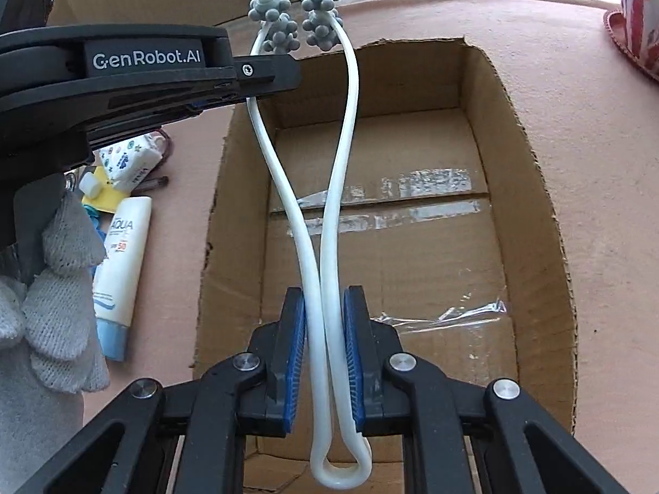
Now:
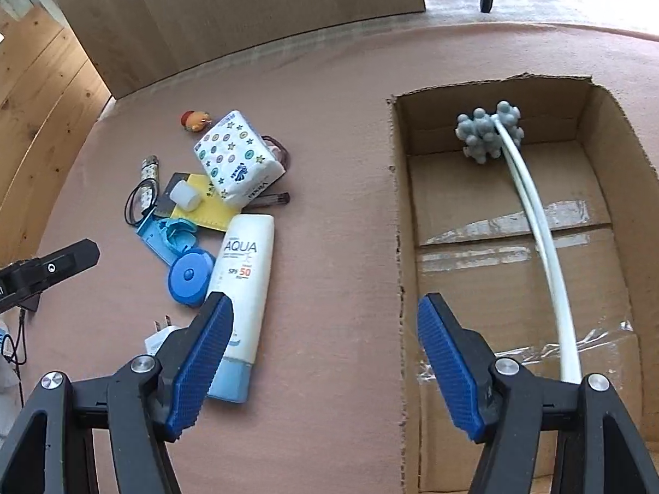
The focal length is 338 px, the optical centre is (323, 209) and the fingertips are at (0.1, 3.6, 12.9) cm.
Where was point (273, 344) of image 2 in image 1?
[146, 310]
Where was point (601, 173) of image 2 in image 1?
[481, 140]
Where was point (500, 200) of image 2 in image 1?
[361, 169]
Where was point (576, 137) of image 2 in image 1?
[460, 104]
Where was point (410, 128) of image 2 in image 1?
[274, 102]
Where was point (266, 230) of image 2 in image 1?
[143, 210]
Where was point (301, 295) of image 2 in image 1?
[170, 266]
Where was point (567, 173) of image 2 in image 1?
[443, 141]
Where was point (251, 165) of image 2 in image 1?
[131, 154]
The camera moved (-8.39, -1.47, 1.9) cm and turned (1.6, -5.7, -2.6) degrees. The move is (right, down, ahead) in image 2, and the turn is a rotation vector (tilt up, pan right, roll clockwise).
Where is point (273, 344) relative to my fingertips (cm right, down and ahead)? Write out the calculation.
Match in image 1: (146, 310)
Lens distortion: too large to triangulate
Depth by eye: about 22.4 cm
Right of the camera: about -3.5 cm
Down from the camera: about 9.6 cm
From the fingertips = (right, down, depth) - fingertips = (-3.5, 9.6, 22.4) - (0.1, 3.6, 12.9) = (-3.6, 6.0, 9.5) cm
Would closing now pinch that exact spot? no
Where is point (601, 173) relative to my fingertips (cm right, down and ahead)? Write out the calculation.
Match in image 1: (481, 140)
Lens distortion: too large to triangulate
Depth by eye: about 18.9 cm
Right of the camera: about 21.0 cm
Down from the camera: about -2.7 cm
From the fingertips = (right, down, depth) - fingertips = (21.0, -2.7, 18.9) - (0.1, 3.6, 12.9) = (20.9, -6.3, 6.0) cm
Would closing now pinch that exact spot? no
